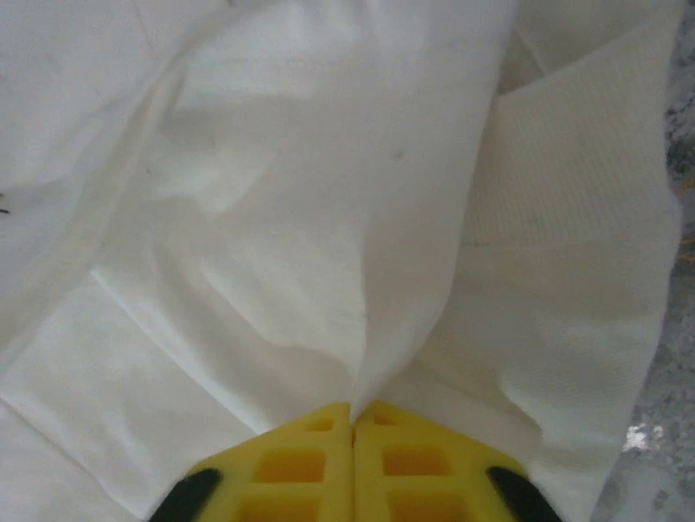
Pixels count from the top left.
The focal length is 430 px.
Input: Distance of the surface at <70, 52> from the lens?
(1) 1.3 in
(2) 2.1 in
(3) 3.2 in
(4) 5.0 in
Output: 4
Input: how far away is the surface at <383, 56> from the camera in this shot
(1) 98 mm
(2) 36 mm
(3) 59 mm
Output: 1
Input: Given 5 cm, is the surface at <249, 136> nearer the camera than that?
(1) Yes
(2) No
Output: 2
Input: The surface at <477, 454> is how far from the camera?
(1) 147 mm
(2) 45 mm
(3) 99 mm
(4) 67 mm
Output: 4
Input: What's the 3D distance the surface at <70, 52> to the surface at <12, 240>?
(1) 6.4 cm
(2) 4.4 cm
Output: 1
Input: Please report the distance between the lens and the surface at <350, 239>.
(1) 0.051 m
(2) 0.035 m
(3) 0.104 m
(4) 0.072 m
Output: 3
